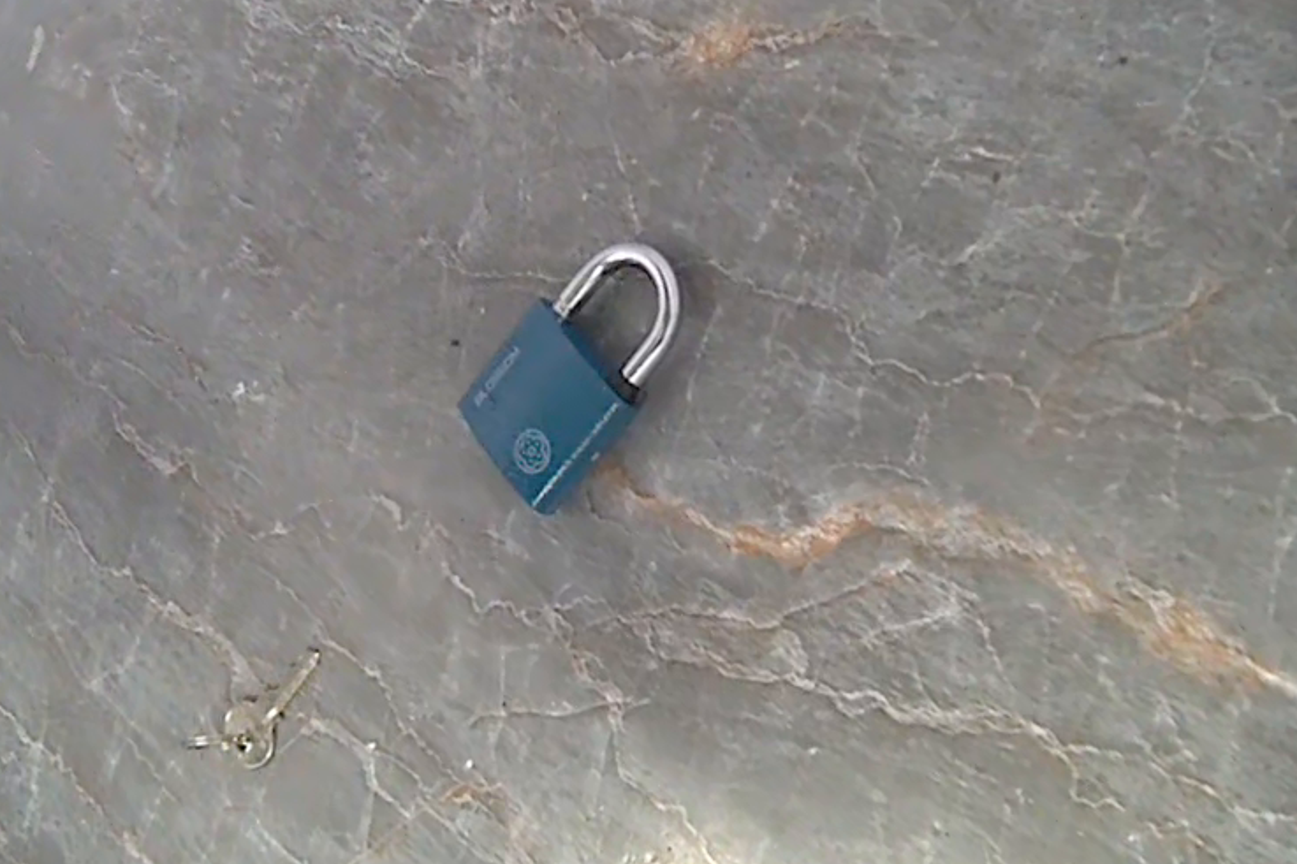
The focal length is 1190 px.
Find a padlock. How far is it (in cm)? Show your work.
Position in the image: (541, 407)
Edges: (524, 321), (635, 414)
Size in pixels = √((635 − 524)² + (414 − 321)²) = 145 px
Real size ≈ 3.6 cm
Distance from the camera = focal length × real size / size in pixels = 1190 × 3.6 / 145 = 29.5 cm
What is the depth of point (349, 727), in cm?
33.4
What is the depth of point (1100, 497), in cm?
23.7
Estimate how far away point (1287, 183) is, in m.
0.223
